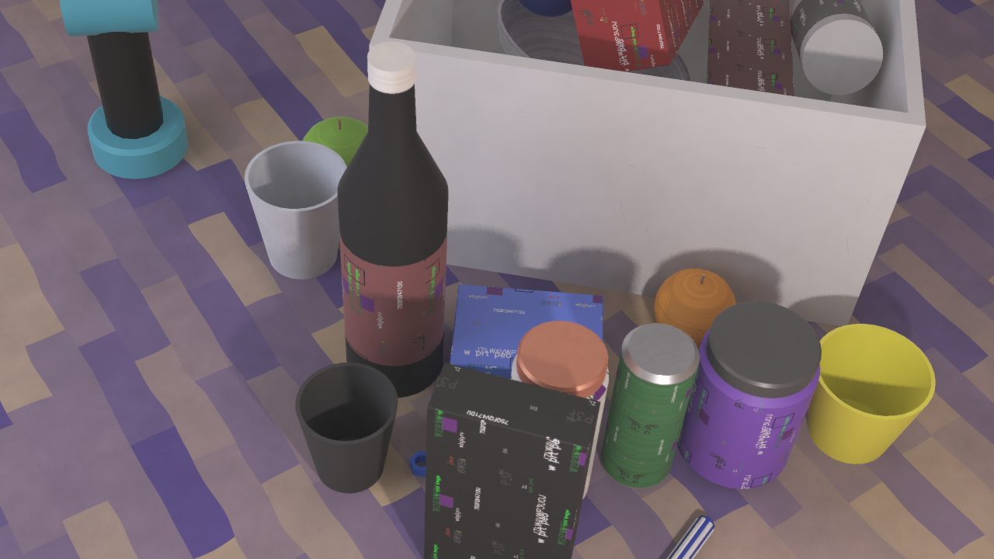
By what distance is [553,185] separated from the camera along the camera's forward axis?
1007 mm

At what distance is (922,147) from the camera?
4.024 feet

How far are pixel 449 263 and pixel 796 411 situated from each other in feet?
1.10

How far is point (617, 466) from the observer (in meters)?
0.94

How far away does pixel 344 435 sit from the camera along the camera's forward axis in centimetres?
96.3

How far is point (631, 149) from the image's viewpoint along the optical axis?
967 millimetres

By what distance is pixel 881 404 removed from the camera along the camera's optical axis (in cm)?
100.0

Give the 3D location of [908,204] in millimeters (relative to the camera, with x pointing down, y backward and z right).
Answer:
(-68, -1173, 374)

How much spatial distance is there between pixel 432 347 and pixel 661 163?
22.1 cm

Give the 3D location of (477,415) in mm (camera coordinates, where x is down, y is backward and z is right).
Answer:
(81, -766, -11)

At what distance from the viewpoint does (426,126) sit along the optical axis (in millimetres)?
983

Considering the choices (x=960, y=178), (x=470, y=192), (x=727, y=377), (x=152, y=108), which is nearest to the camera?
(x=727, y=377)

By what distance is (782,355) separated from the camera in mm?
882

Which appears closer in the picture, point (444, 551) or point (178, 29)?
point (444, 551)

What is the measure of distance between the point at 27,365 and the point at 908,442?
0.68m

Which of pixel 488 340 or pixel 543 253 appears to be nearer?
pixel 488 340

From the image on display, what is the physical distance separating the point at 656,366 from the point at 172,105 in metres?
0.54
